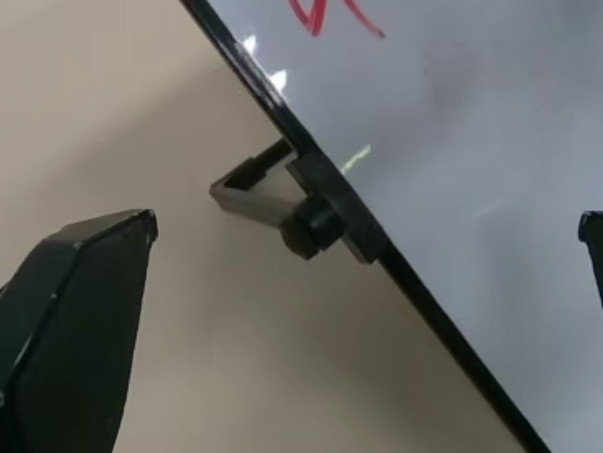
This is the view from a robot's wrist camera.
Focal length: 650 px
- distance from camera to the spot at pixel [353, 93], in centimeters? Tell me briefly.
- Somewhere near 16.0 cm.
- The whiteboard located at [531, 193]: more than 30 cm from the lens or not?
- no
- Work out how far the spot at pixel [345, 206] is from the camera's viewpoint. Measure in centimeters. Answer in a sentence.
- It's about 15.6 cm away.
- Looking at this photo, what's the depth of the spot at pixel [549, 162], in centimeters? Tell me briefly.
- Approximately 16.2 cm.
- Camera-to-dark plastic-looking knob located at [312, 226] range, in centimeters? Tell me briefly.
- Close to 15.5 cm.
